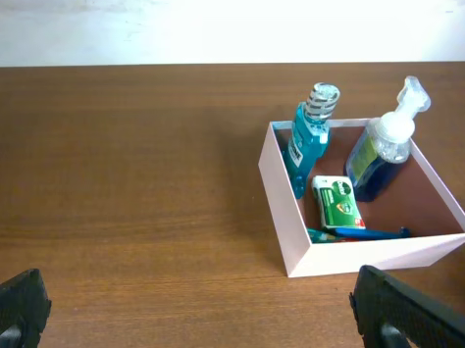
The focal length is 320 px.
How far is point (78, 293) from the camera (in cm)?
37.7
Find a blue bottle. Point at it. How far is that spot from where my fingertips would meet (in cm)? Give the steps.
Where the fingertips would meet: pixel (199, 285), depth ≈ 9.5 cm
Blue bottle: pixel (307, 143), depth ≈ 38.4 cm
Ahead = object depth - fingertip depth = 38.4 - 9.5 = 28.9 cm
Right of the fingertips ≈ 12.7 cm
Down from the fingertips ≈ -6.8 cm
Distance = √(ahead² + right² + down²) = √(28.9² + 12.7² + (-6.8)²) = 32.3 cm
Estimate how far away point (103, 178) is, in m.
0.49
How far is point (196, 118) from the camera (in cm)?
58.1
